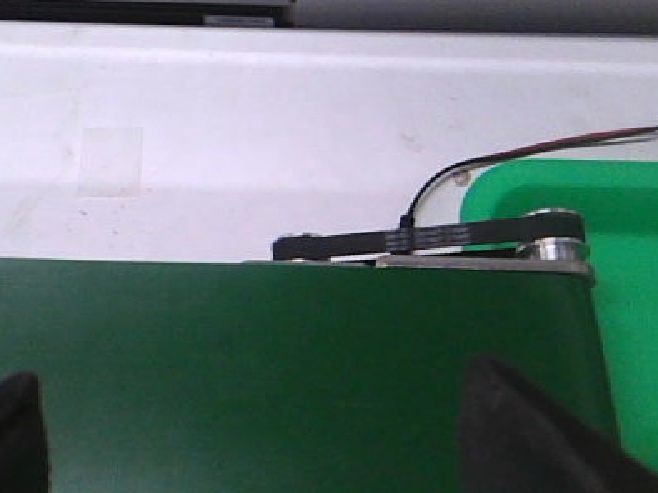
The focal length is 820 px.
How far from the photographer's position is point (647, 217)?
38.5 centimetres

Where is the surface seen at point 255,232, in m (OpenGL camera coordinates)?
(-0.034, 0.006, -0.375)

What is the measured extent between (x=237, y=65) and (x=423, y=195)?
0.121 m

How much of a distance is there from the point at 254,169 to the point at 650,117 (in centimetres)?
20.0

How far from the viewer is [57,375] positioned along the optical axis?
278mm

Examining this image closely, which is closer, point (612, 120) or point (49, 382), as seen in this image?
point (49, 382)

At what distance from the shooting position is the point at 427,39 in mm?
444

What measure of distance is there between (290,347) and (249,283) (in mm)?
28

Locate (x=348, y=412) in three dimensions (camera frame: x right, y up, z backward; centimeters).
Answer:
(0.6, -5.6, -28.2)

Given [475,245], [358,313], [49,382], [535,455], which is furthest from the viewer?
[475,245]

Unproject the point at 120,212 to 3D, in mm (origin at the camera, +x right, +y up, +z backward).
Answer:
(-97, 16, -374)

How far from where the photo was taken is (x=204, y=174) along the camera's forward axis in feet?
1.276

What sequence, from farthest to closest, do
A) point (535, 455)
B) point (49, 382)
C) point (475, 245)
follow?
point (475, 245), point (49, 382), point (535, 455)

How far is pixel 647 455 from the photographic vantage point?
1.151 feet

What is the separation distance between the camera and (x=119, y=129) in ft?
1.306

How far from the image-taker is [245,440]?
274mm

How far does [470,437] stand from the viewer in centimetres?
11.1

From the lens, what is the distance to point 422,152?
1.331 ft

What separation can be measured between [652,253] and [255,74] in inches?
8.15

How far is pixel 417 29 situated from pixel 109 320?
255 millimetres

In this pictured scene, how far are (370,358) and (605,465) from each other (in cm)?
20.4

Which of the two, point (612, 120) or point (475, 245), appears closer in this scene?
point (475, 245)

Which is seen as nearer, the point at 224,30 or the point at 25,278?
the point at 25,278
